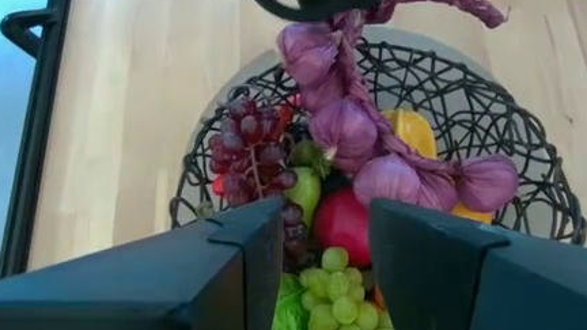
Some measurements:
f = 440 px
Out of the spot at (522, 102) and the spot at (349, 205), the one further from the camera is the spot at (522, 102).
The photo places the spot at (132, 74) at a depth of 54.2 cm.
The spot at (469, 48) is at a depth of 48.5 cm.
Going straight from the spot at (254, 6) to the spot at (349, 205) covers 30.1 cm.
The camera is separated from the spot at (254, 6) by 54.6 cm.
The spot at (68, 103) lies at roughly 54.2 cm from the camera.
